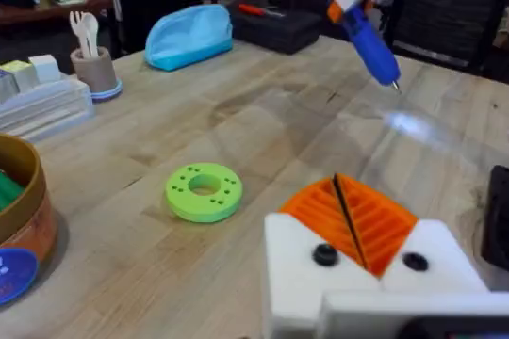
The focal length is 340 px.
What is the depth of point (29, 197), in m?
0.262
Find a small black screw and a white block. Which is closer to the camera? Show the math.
Small black screw: at (322, 260), depth ~ 10.6 cm
White block: at (44, 62), depth ~ 48.2 cm
Compare the depths: 10.6 < 48.2
Answer: small black screw
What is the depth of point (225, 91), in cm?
63.1
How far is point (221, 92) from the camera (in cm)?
62.7
